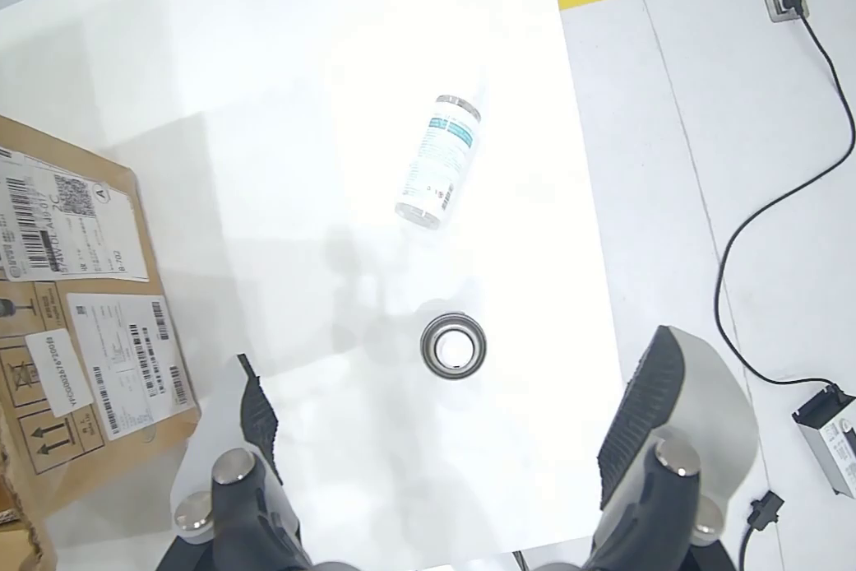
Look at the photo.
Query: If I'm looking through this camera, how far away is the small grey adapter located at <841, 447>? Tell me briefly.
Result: Looks like 90.9 cm.
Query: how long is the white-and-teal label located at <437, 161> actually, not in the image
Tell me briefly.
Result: 8.8 cm, roughly.
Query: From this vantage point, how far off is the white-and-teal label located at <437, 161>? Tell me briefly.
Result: Estimated at 30.1 cm.
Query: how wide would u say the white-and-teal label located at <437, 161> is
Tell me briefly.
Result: Close to 4.0 cm.
